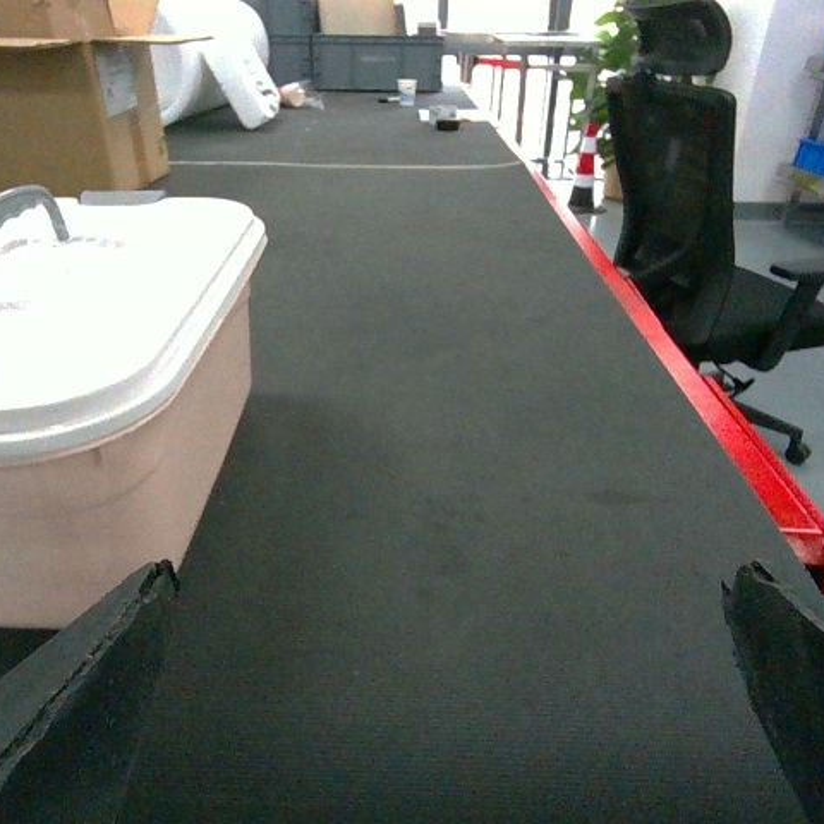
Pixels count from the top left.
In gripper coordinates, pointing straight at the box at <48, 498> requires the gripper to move down.
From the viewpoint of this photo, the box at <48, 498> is 29.0 centimeters away.
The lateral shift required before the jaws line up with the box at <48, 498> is 15.4 centimeters to the left.
